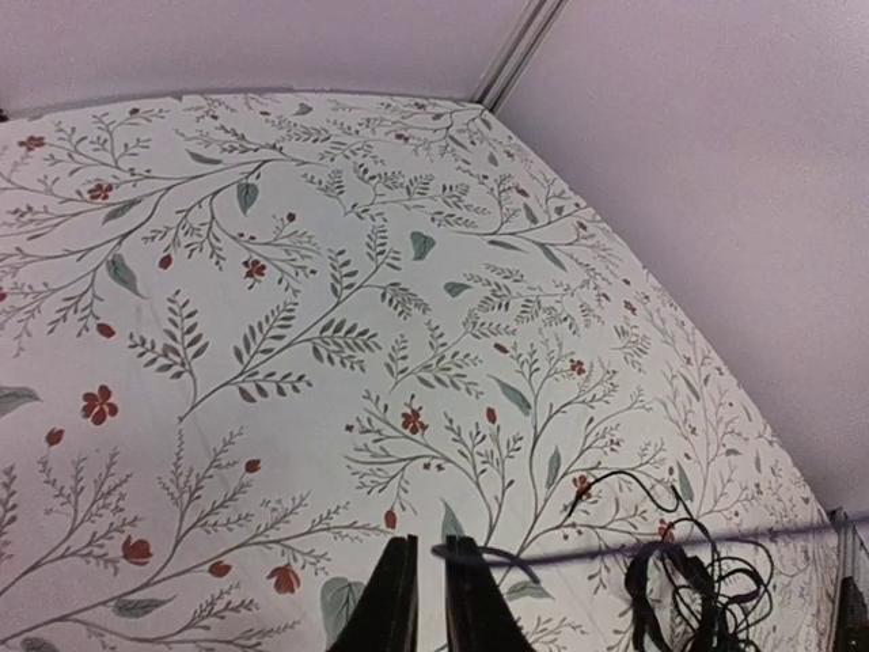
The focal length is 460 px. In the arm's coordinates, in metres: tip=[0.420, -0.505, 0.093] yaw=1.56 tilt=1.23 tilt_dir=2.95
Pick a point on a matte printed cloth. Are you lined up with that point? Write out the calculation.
Matte printed cloth: at (315, 326)
Spot straight below the gripper: (329, 596)
Error right in the picture ≈ -0.023 m
Error up in the picture ≈ 0.126 m
Picture right, in the arm's axes = (cos(yaw), sin(yaw)) = (cos(1.56), sin(1.56)) = (0.011, 1.000)
Picture up, in the arm's axes = (-sin(yaw), cos(yaw)) = (-1.000, 0.011)
Move = error right · picture right + error up · picture up = -0.023 · (0.011, 1.000) + 0.126 · (-1.000, 0.011) = (-0.126, -0.022) m
Goal = tip + move = (0.420, -0.505) + (-0.126, -0.022) = (0.294, -0.527) m
Distance to move = √((-0.126)² + (-0.022)²) = 0.128 m
Lined up (within 0.02 m)? 0.128 ≥ 0.02, so no
